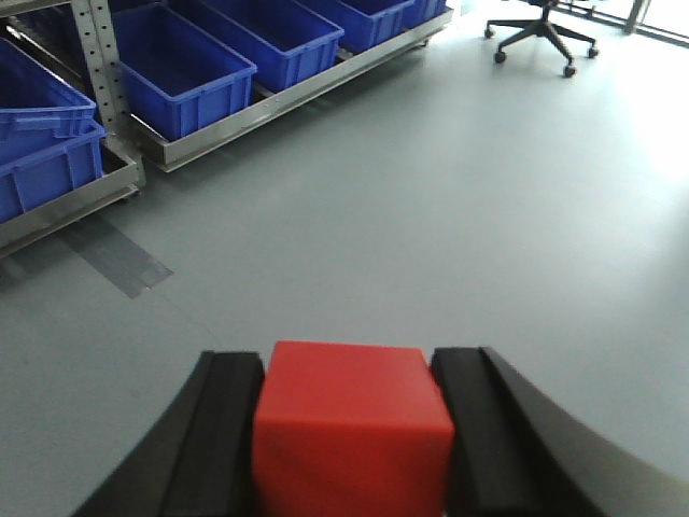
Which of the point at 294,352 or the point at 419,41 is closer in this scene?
the point at 294,352

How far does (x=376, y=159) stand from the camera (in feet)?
6.71

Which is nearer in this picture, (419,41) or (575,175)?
(575,175)

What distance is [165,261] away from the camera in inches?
61.14

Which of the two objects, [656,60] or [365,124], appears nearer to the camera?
[365,124]

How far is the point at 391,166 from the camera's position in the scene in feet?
6.62

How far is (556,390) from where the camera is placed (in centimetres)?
129.3

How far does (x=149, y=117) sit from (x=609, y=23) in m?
3.07

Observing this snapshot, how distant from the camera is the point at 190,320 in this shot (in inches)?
54.66

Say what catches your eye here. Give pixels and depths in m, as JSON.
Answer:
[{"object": "red cube", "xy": [350, 430], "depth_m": 0.094}]

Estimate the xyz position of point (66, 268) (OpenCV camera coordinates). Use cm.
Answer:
(-78.0, 8.2, 150.8)

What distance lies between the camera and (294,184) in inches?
74.35

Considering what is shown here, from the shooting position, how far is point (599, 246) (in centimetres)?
172.1

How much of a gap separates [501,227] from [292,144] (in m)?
0.86

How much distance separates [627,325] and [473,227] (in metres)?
0.53

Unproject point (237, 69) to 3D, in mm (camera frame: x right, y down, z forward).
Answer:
(-350, -562, 1763)

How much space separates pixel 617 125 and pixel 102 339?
2.23 meters

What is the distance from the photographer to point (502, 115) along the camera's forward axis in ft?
7.84
